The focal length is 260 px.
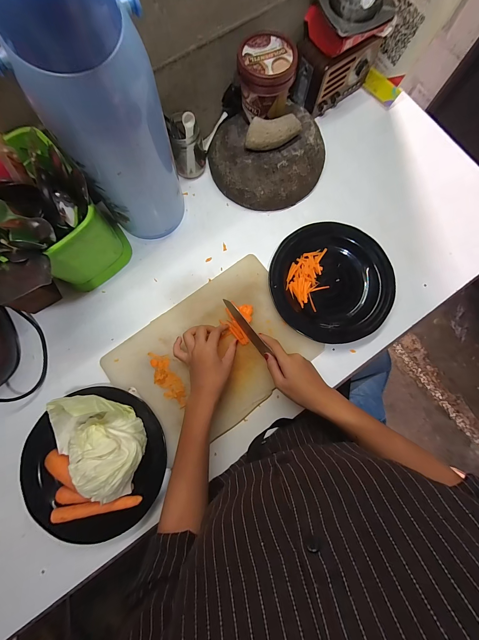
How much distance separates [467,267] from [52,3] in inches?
27.17

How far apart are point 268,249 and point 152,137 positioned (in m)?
0.267

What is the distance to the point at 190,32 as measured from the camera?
379mm

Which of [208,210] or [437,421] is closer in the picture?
[208,210]

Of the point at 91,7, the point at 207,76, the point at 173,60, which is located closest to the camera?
the point at 91,7

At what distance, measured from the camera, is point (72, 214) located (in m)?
0.351

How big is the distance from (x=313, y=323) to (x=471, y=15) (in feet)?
5.505

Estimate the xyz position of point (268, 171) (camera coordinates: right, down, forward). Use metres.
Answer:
(0.054, -0.280, 0.486)

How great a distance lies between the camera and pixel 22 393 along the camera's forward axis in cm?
45.5

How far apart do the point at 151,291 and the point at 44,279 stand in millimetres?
206

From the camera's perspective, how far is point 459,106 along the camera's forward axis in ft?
3.865

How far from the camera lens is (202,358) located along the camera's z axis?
40.1 centimetres

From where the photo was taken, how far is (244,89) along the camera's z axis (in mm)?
434

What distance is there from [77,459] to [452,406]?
1662 millimetres

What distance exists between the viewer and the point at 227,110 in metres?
0.519

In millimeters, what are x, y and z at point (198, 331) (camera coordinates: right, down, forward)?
(-69, 19, 432)

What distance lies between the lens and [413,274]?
51.9cm

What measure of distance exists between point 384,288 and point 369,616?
0.437 m

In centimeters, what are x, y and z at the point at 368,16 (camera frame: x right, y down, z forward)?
(21.5, -50.5, 42.9)

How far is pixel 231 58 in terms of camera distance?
17.49 inches

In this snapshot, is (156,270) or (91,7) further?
(156,270)

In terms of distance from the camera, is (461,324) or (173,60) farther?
(461,324)

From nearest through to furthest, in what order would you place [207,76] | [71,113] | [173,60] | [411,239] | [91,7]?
[91,7], [71,113], [173,60], [207,76], [411,239]
